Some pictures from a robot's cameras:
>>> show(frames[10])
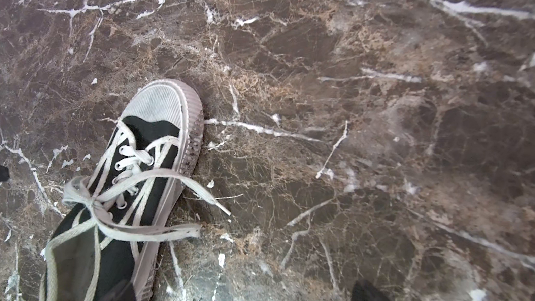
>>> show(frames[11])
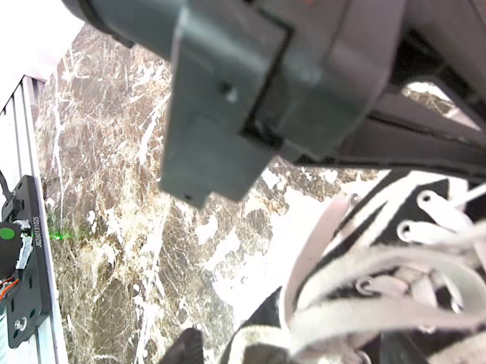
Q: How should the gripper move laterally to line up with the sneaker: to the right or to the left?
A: right
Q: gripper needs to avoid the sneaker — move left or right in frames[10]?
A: right
